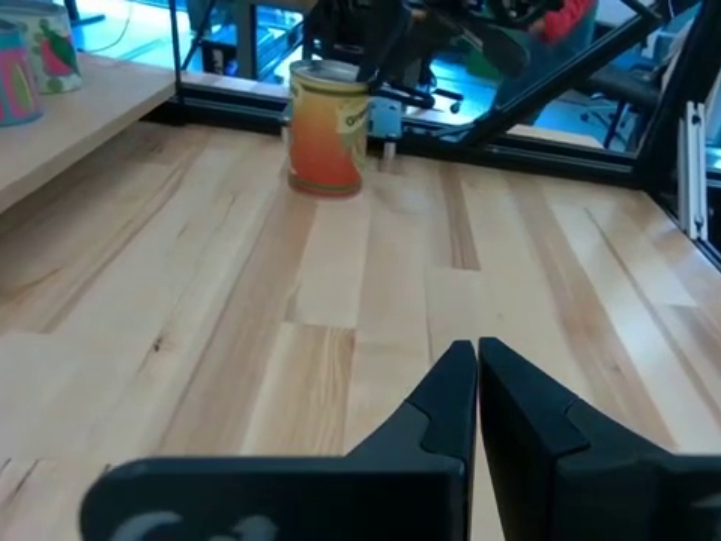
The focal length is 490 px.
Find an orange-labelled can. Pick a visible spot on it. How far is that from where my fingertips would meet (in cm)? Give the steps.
Where the fingertips would meet: at (475, 360), depth ≈ 11.0 cm
Orange-labelled can: at (329, 98), depth ≈ 37.4 cm
Forward = object depth − fingertip depth = 37.4 − 11.0 = 26.4 cm
Right of the fingertips ≈ -8.7 cm
Down from the fingertips ≈ -15.5 cm
Total distance = √(forward² + right² + down²) = √(26.4² + (-8.7)² + (-15.5)²) = 31.8 cm
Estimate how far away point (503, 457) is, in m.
0.083
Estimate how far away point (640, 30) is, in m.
0.482
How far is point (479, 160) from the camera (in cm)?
54.3
